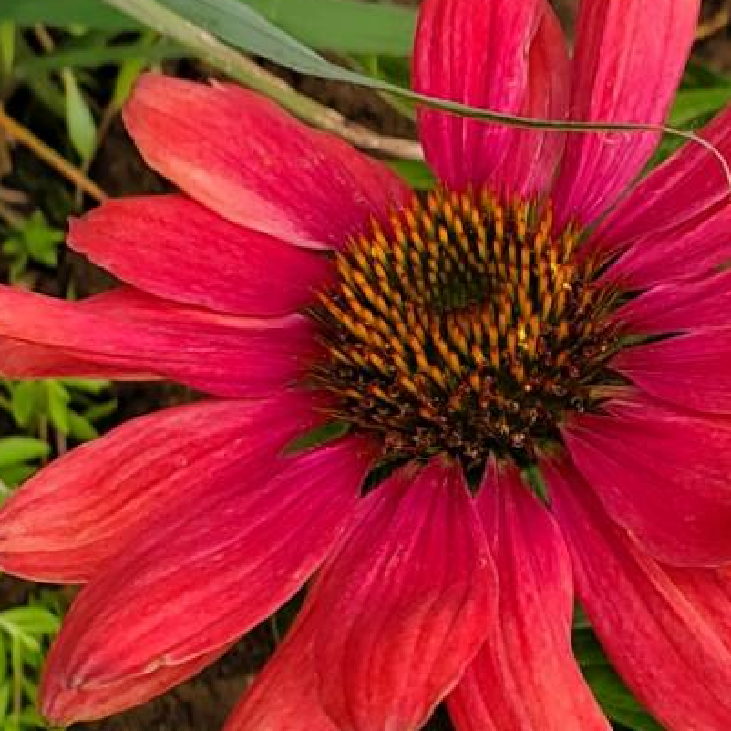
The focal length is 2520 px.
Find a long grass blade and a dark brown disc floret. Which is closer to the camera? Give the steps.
Long grass blade: at (88, 11), depth ≈ 27.2 cm
Dark brown disc floret: at (465, 330), depth ≈ 24.5 cm
Comparison: 24.5 < 27.2
Closer: dark brown disc floret
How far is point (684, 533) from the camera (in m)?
0.221
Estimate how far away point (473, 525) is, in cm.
23.4
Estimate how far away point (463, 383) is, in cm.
24.2
